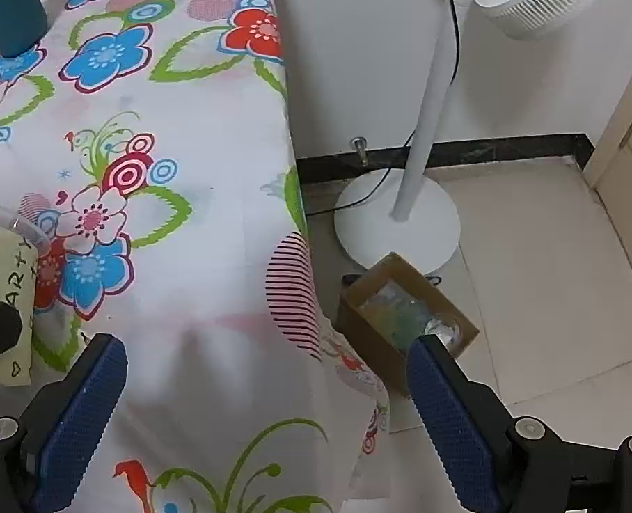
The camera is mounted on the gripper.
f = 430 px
Prompt: Need depth of the spot at pixel 129,113 from the camera. Use centimeters. Just the number.
Response: 23.6

Prompt: How far away from the viewer does the spot at pixel 489,239 sit? Use centimeters. Just the number.
Response: 102.4

Prompt: Depth of the spot at pixel 150,72 from the viewer? Use centimeters. Just the number.
Response: 25.6

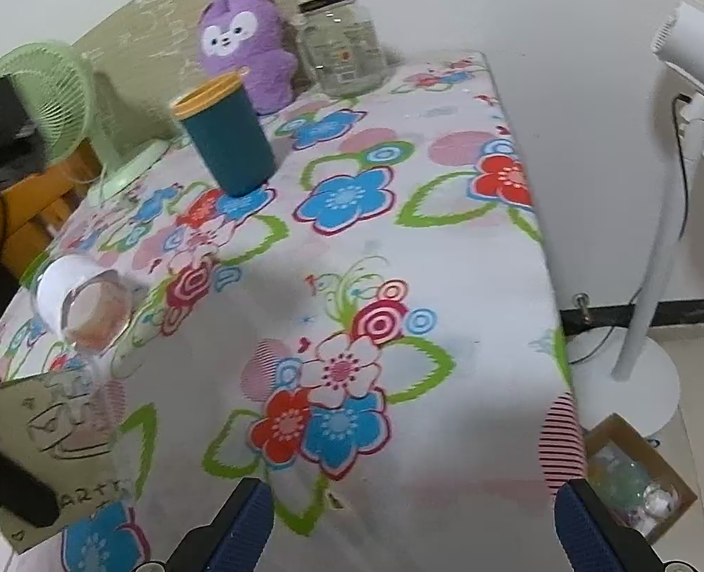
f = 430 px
Prompt: Need depth of the spot at pixel 627,220 from the camera. Use centimeters. Just the number.
Response: 71.5

Prompt: How far away from the viewer does the spot at pixel 433,38 sit? Use centimeters. Just the number.
Response: 57.4

Prompt: Depth of the spot at pixel 440,566 from the viewer? Use centimeters. Just the number.
Response: 12.5

